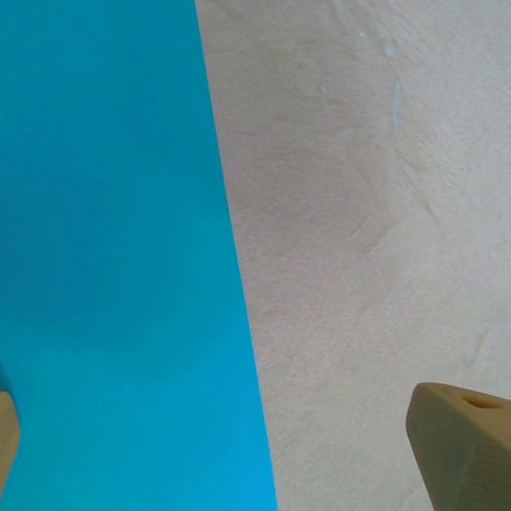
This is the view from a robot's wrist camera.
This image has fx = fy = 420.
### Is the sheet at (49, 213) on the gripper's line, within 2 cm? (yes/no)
no

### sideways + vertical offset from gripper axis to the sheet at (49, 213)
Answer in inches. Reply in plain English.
The sideways and vertical offset from the gripper's axis to the sheet at (49, 213) is 1.4 in left and 1.5 in up.

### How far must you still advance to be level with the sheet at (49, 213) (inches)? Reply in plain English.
Along the tool axis, the sheet at (49, 213) sits beyond the tool tip by 0.7 in.

